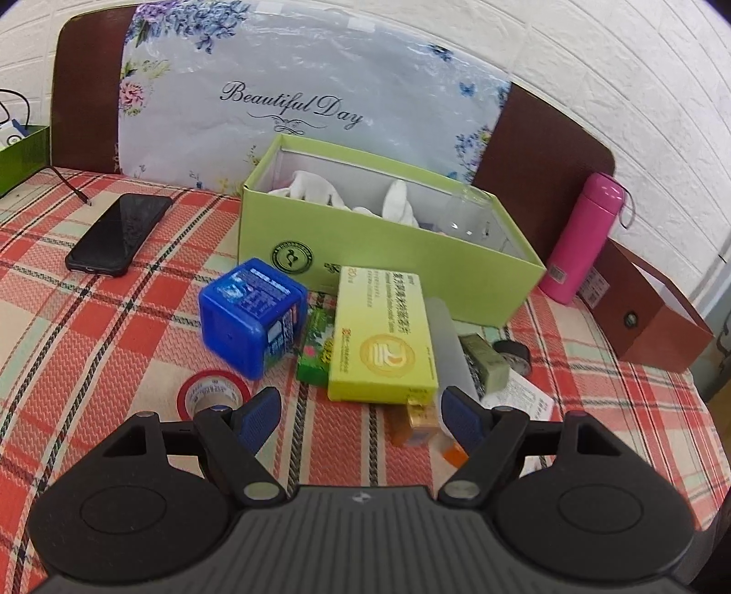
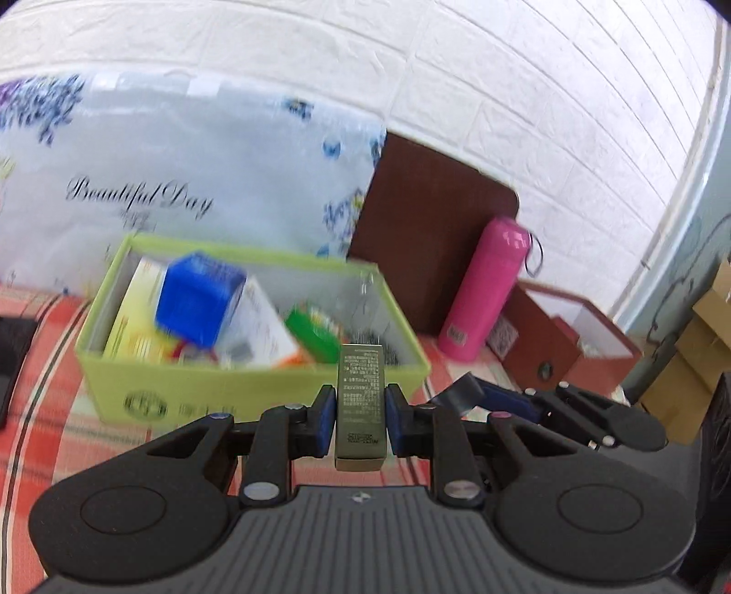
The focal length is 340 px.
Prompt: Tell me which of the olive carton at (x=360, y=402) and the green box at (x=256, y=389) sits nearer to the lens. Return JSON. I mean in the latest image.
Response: {"value": "olive carton"}

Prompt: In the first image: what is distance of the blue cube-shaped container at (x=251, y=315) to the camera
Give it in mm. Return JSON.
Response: {"value_mm": 193}

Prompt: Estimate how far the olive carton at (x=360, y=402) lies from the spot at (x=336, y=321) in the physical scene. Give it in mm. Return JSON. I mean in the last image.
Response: {"value_mm": 283}

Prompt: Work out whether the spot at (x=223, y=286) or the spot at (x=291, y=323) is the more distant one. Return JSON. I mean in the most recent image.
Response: {"value": "spot at (x=291, y=323)"}

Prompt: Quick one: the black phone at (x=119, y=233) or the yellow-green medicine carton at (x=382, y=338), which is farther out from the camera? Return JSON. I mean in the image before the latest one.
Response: {"value": "black phone"}

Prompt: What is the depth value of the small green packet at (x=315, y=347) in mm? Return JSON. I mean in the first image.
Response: {"value_mm": 234}

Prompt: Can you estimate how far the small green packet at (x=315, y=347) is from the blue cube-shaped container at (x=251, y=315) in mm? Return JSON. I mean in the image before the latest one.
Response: {"value_mm": 57}

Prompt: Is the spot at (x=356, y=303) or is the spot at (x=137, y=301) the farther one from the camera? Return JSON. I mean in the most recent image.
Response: {"value": "spot at (x=356, y=303)"}

